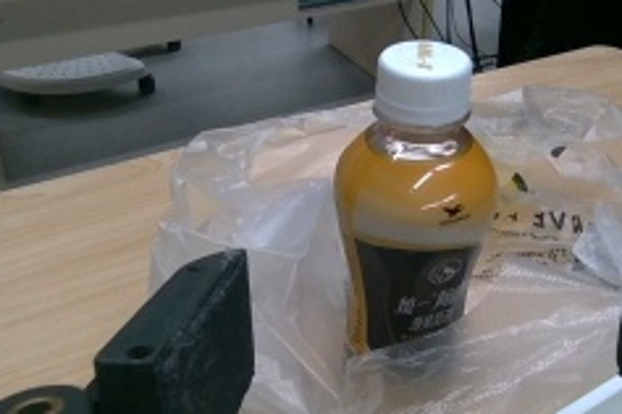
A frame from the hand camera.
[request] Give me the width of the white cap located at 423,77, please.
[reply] 1.1 in
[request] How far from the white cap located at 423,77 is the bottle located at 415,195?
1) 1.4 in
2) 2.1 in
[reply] 1
